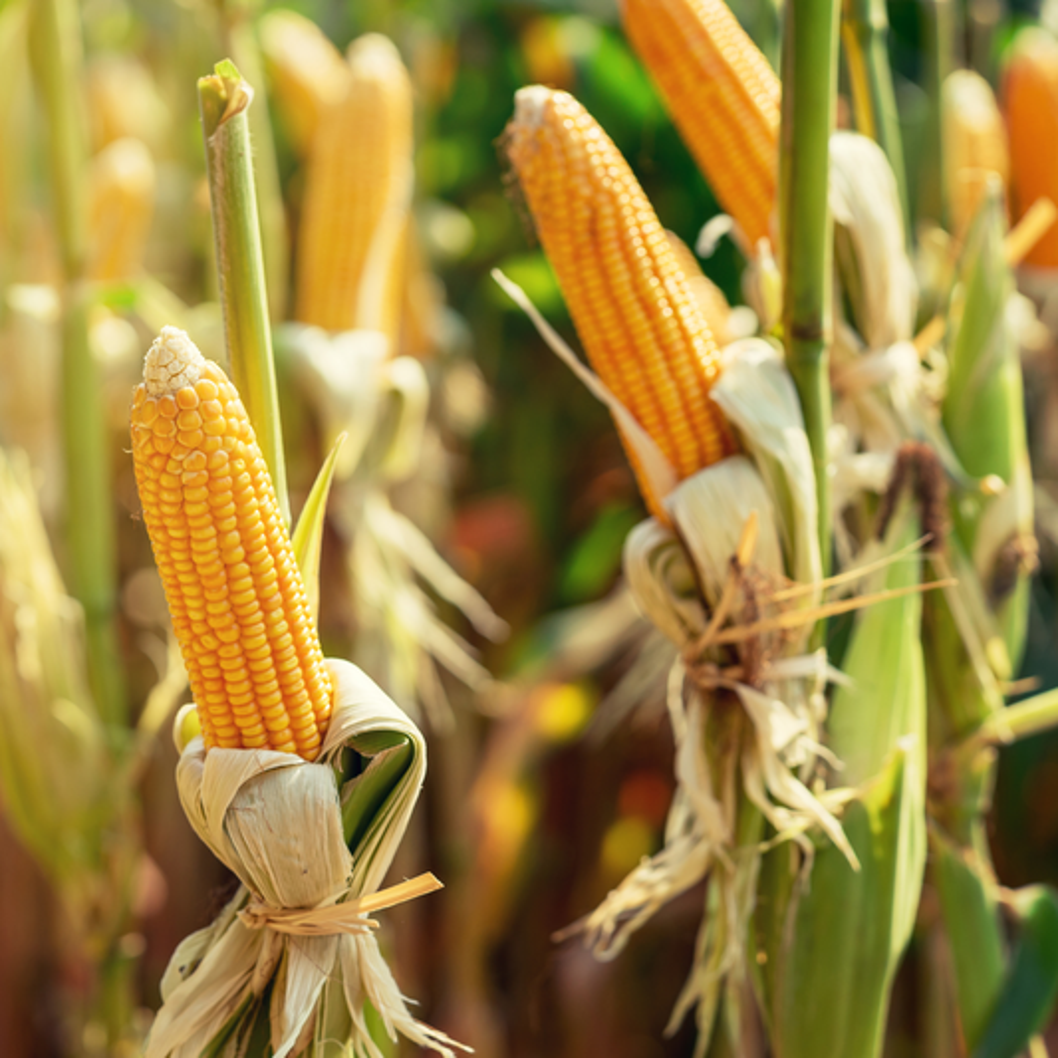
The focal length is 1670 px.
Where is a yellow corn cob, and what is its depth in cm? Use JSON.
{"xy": [227, 558], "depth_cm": 56.1}
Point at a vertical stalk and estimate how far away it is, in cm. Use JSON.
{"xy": [243, 259], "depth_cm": 59.1}
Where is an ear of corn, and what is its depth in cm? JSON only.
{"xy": [618, 278], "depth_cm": 67.2}
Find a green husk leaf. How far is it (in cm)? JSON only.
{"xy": [989, 423], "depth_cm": 81.0}
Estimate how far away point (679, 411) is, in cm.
69.1
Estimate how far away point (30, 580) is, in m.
0.928
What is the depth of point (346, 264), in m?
1.010
